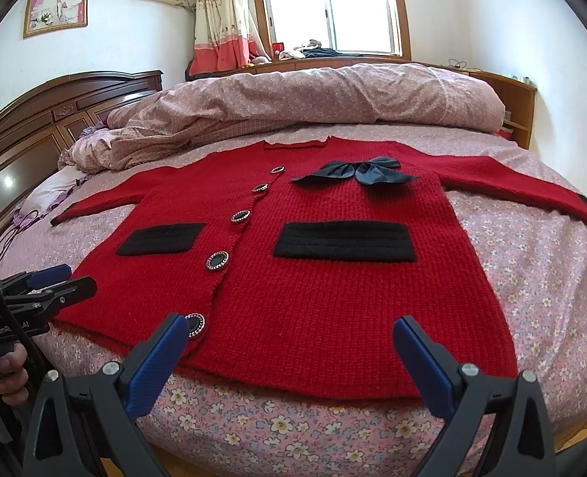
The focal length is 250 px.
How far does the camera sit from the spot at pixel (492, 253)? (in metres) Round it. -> ~0.17 metres.
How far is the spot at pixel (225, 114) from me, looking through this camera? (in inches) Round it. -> ~22 inches.
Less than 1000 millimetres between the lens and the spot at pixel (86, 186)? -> Yes.
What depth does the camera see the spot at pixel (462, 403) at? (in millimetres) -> ~45 millimetres.
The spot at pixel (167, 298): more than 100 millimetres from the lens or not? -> Yes.
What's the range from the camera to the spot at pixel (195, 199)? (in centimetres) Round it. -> ~31 centimetres.
